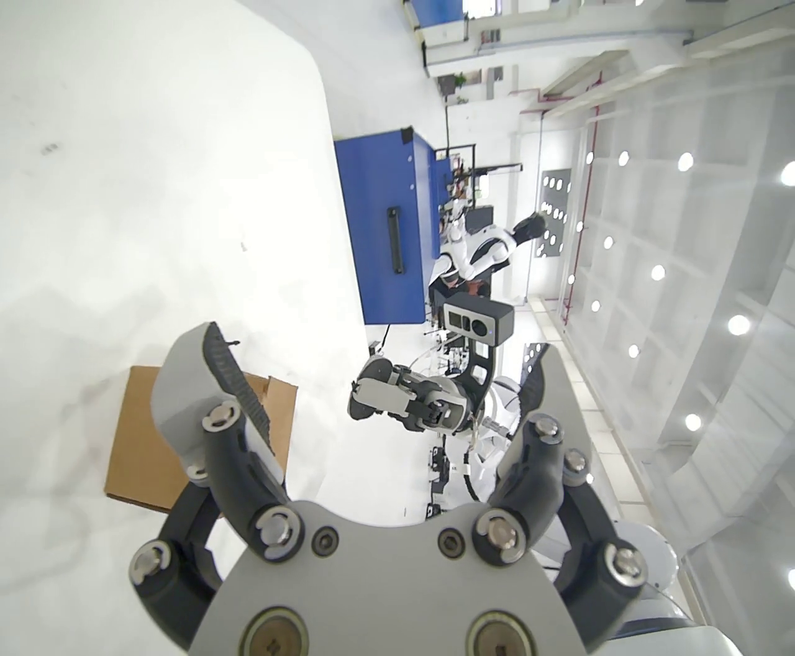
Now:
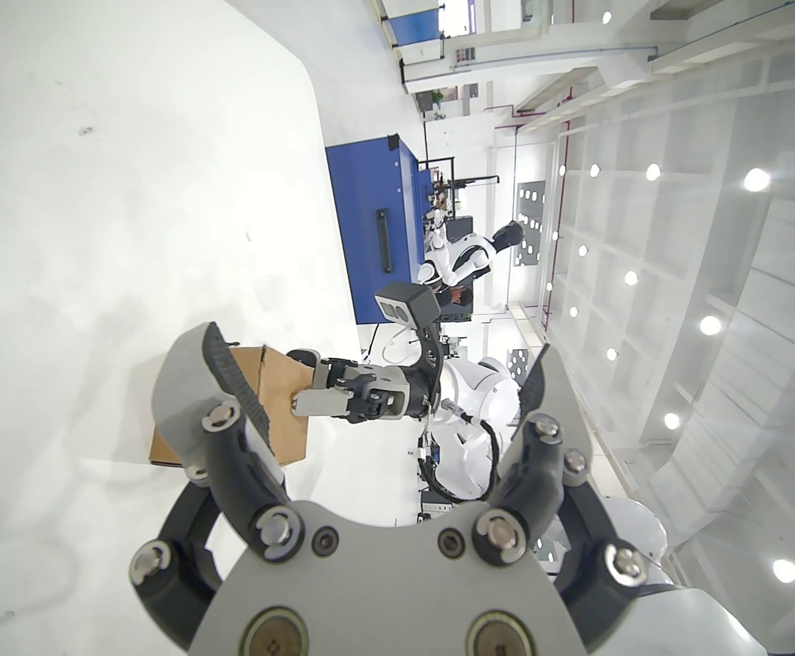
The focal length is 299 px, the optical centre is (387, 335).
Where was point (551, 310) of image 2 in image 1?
[572, 303]
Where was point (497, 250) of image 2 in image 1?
[517, 242]
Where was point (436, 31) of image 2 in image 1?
[460, 12]
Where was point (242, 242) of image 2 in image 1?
[240, 251]
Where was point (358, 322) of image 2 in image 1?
[366, 322]
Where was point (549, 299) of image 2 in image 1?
[570, 292]
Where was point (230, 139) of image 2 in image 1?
[226, 143]
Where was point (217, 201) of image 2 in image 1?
[212, 211]
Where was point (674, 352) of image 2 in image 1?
[700, 352]
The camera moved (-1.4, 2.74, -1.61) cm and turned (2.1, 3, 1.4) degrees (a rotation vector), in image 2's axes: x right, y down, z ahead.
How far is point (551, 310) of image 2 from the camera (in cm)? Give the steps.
Same point in image 1: (572, 303)
Lens distortion: small
With the camera's turn undone = (572, 303) rotated by (-2.1, -3, -1.4) degrees = (550, 311)
Parallax in x = 550 − 551 = -1 px, too small to triangulate
Depth by eye ≈ 730.2 cm
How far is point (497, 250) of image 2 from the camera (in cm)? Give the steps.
Same point in image 1: (517, 242)
Lens distortion: small
With the camera's turn undone = (517, 242) rotated by (-2.1, -3, -1.4) degrees = (495, 253)
Parallax in y = 253 − 250 = 3 px, too small to triangulate
Depth by eye ≈ 235.4 cm
